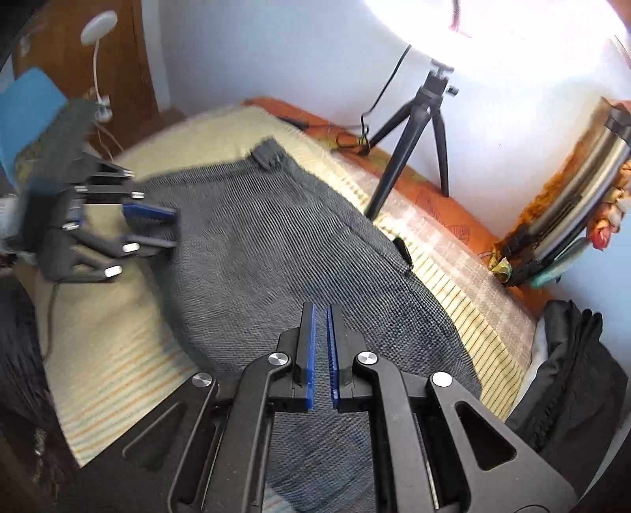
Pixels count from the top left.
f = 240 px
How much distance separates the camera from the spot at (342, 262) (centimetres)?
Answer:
22.5 centimetres
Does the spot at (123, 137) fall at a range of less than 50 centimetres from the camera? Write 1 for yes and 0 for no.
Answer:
0
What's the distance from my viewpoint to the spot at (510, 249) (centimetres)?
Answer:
24.9 centimetres
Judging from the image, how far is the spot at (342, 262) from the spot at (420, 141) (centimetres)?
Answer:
24.4 centimetres
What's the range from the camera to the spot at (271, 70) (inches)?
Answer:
17.7 inches
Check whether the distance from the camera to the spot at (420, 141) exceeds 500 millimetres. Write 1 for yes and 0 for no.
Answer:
0
